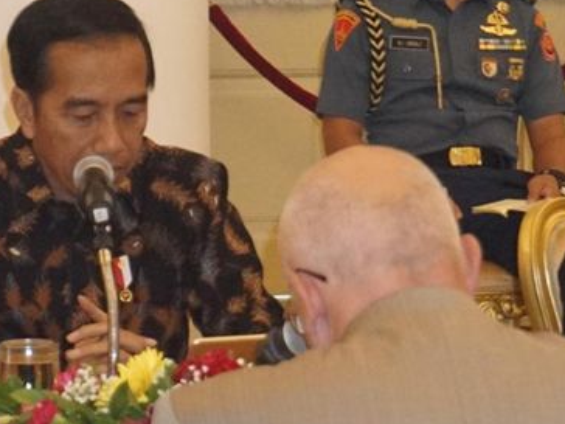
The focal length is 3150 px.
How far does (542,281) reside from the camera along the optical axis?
5346 mm

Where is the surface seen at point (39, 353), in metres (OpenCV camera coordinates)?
(-0.28, 0.16, 3.60)

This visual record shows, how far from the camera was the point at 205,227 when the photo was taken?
5056 millimetres

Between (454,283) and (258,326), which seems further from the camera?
(258,326)

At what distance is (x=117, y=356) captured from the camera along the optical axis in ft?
12.9

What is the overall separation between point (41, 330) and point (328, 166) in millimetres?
2234

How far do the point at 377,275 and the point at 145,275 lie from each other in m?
2.43

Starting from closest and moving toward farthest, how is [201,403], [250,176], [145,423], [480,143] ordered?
[201,403] → [145,423] → [480,143] → [250,176]

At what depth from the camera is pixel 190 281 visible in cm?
506

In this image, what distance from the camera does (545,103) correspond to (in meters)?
8.76

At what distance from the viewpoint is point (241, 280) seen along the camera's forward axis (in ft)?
16.5

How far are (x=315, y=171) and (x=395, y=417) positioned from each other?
34cm

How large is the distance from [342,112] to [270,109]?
2802 millimetres

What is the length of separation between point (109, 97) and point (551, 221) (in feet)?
3.37

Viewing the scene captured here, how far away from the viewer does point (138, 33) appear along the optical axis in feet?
15.8

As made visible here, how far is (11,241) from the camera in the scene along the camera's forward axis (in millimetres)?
4832

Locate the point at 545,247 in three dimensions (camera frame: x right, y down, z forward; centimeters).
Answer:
(45, 6, 536)

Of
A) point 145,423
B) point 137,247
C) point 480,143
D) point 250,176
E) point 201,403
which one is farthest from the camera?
point 250,176

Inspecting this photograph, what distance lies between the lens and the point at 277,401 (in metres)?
2.38

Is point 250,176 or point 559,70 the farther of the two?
point 250,176

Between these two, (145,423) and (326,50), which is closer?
(145,423)

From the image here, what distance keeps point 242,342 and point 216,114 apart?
6.99 metres

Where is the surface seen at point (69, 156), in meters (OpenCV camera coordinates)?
(-0.32, -0.08, 4.78)
